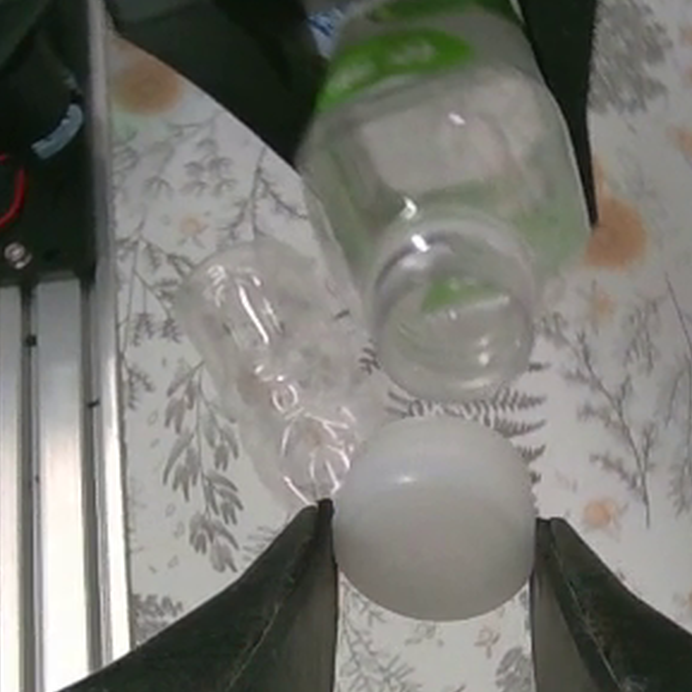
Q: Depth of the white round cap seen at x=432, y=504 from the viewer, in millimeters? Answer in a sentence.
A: The white round cap seen at x=432, y=504 appears at a camera distance of 138 mm.
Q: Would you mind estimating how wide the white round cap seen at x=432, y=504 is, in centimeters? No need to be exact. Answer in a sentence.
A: Measured across, the white round cap seen at x=432, y=504 comes to 3 cm.
